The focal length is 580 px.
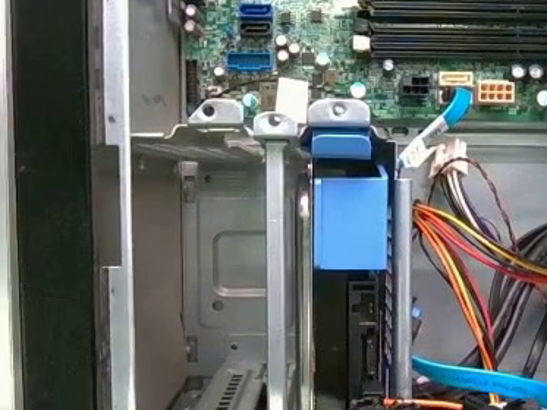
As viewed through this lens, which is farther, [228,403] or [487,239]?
[228,403]

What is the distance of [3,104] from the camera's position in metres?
0.335

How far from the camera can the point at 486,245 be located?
0.242 meters

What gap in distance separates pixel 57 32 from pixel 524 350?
275mm

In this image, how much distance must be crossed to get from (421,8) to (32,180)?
8.46 inches

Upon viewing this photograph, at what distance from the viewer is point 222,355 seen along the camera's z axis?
0.323 meters

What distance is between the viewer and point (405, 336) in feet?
0.560

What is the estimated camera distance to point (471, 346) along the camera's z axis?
0.310 m

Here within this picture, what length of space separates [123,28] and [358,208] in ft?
0.257

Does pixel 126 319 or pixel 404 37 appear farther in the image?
pixel 404 37

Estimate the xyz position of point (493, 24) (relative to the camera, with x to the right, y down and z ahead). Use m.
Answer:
(0.113, -0.094, 0.289)

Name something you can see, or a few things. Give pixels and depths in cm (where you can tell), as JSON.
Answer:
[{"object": "motherboard", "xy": [465, 6], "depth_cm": 28.9}, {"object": "thin blue data cable", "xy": [509, 388]}, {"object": "disk", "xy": [351, 218], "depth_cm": 16.3}]

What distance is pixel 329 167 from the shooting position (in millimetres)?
165

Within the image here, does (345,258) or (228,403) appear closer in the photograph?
(345,258)

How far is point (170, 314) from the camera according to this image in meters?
0.289

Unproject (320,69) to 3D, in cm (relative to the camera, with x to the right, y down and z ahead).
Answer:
(2.5, -6.9, 29.8)

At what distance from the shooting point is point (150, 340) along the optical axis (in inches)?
9.83

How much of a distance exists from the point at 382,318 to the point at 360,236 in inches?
1.06
